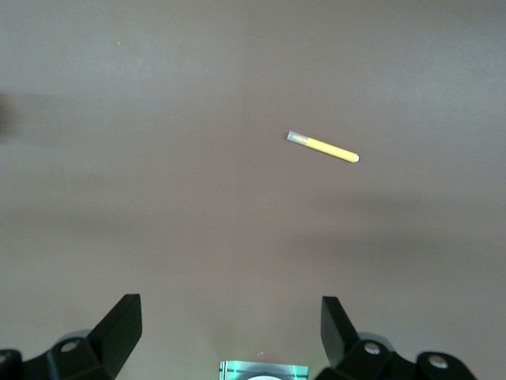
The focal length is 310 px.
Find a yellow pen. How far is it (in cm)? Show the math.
Pixel: (323, 147)
Opposite edges: (287, 134), (358, 159)
Size in pixels = √((358 - 287)² + (159 - 134)²) = 75 px
True size ≈ 13.6 cm
Depth = focal length × true size / size in pixels = 310 × 13.6 / 75 = 56.2 cm
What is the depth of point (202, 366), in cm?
66.4
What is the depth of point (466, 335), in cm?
63.3
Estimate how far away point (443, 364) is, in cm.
9.4
